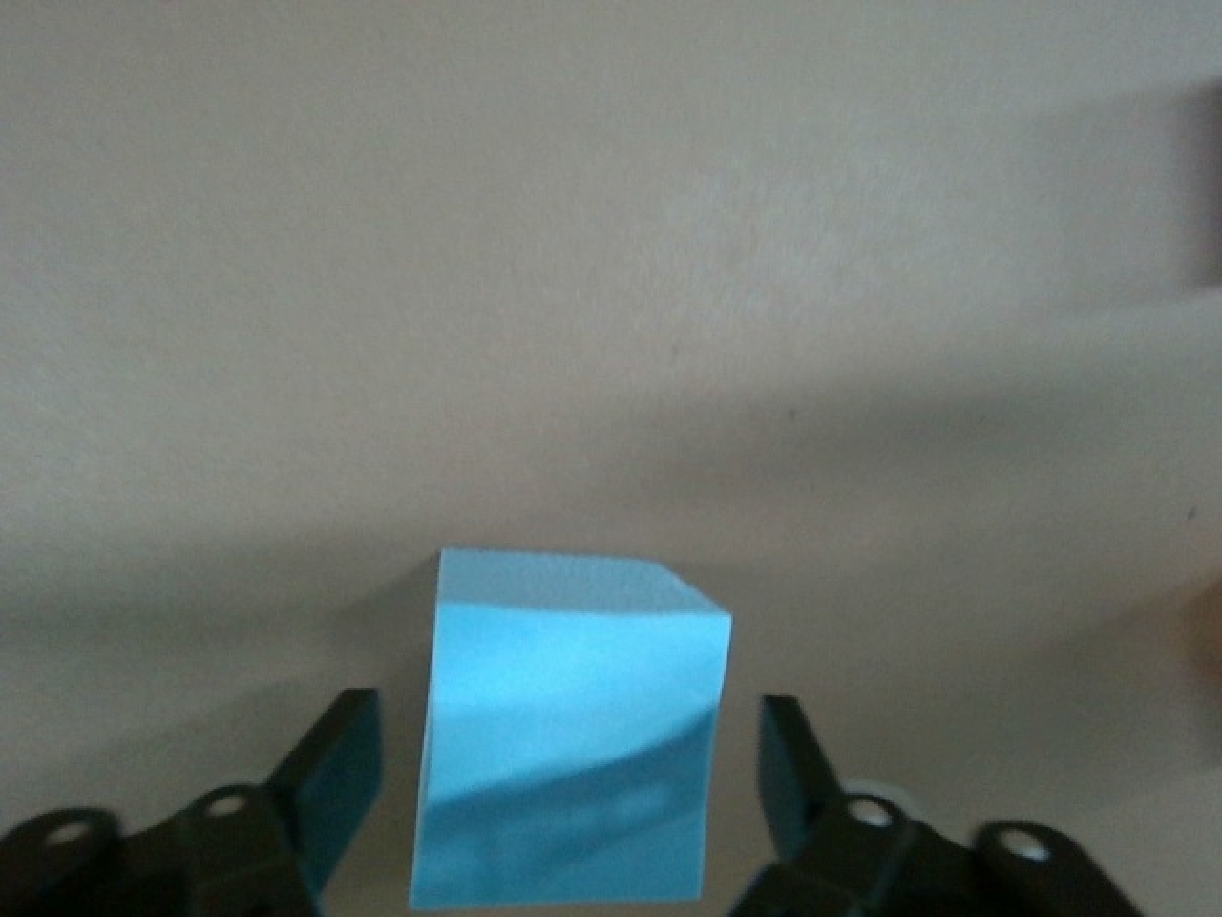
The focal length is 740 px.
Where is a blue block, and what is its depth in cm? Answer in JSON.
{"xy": [575, 696], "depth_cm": 13.9}
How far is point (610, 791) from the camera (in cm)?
14.0
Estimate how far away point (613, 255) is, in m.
0.191
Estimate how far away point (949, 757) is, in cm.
22.3
